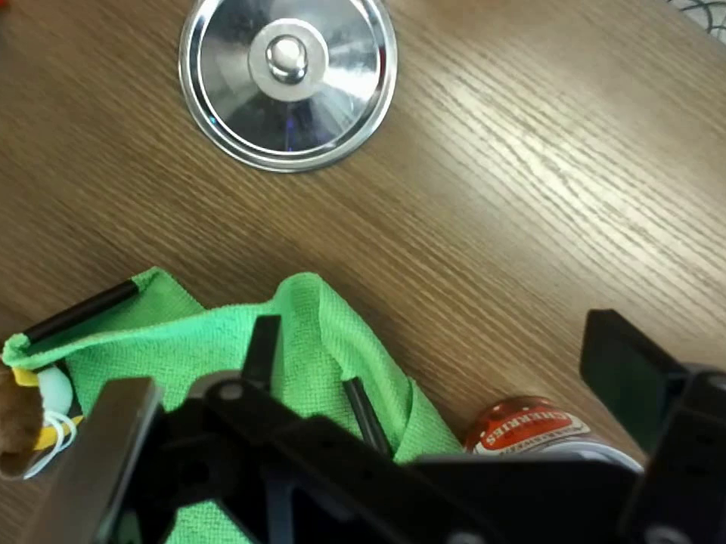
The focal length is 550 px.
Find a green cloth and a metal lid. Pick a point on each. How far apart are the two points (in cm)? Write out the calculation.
Green cloth: pixel (172, 341), depth ~ 26.0 cm
Metal lid: pixel (286, 65), depth ~ 26.6 cm
Gap across the image ~ 14.2 cm
Depth gap = 26.6 - 26.0 = 0.6 cm
Total distance = sqrt(gap across the image**2 + depth gap**2) = sqrt(14.2**2 + 0.6**2) = 14.2 cm
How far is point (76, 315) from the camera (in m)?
0.262
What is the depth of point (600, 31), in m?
0.269
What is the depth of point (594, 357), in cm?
15.6
